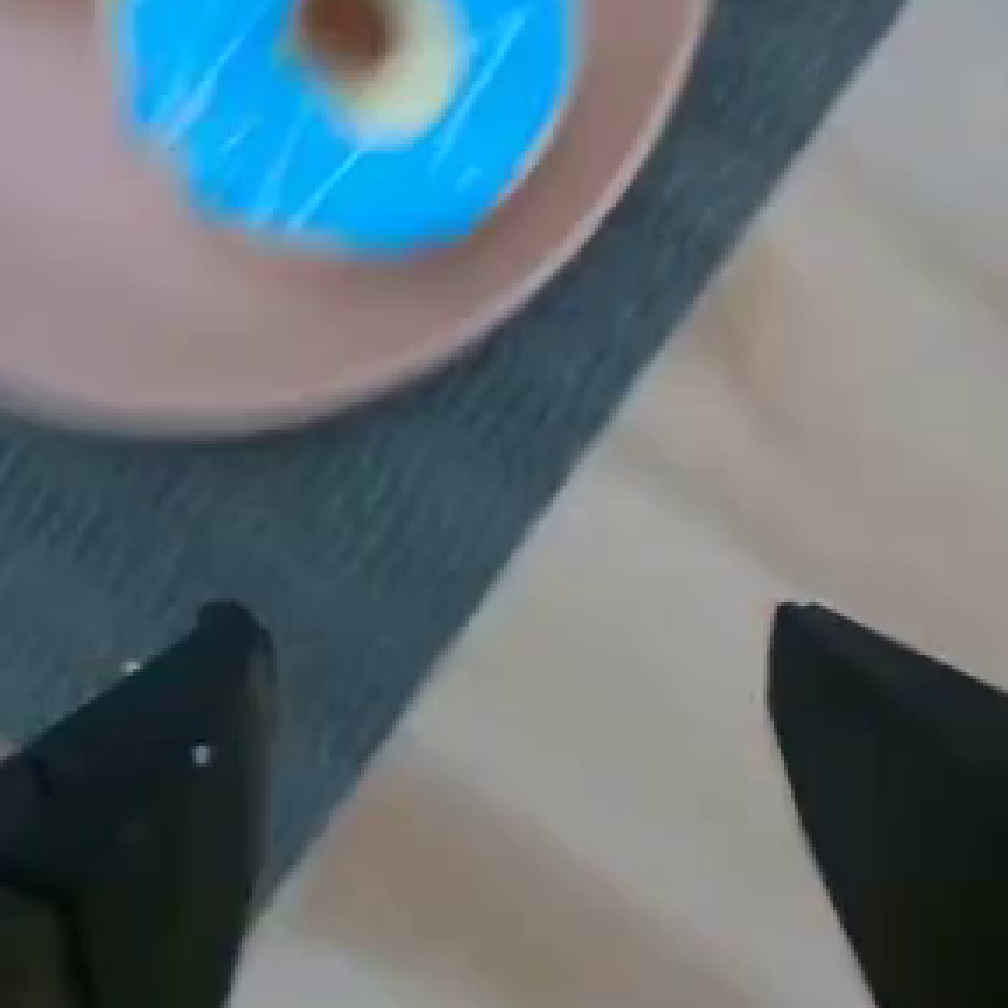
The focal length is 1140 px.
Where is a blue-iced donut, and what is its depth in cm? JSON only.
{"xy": [355, 152], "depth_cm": 19.7}
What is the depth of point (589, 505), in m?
0.235
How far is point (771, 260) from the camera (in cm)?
23.1
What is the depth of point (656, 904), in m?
0.236
